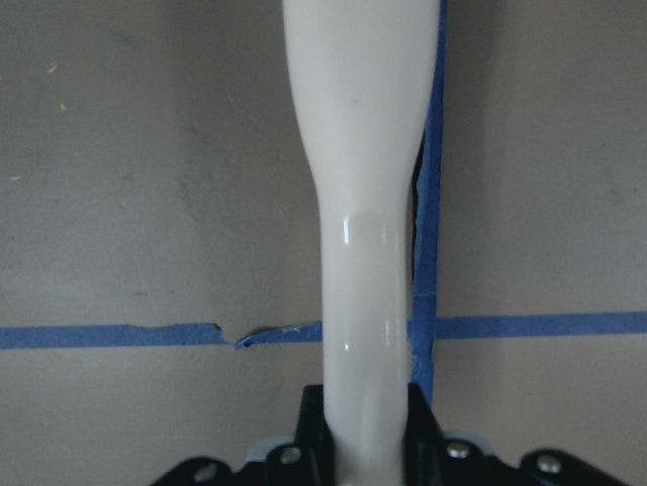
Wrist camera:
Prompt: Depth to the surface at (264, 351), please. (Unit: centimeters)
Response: Approx. 19.7 cm.

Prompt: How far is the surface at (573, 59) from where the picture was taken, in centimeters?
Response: Approx. 16.4 cm.

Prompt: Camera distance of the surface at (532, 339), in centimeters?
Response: Approx. 19.5 cm.

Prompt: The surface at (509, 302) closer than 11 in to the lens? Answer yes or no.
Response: Yes.

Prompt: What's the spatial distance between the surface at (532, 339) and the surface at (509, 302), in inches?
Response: Approx. 0.8 in.

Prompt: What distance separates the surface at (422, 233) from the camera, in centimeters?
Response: Approx. 18.2 cm.

